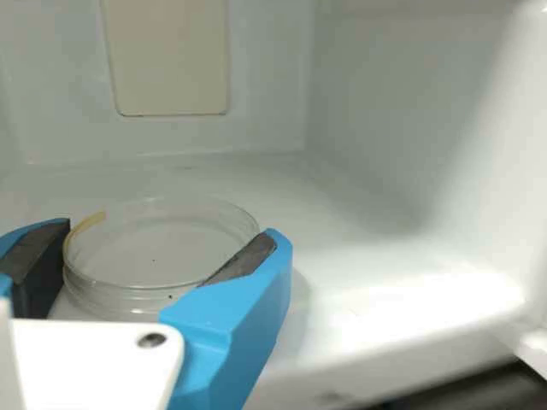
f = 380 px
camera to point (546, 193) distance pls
0.161 m

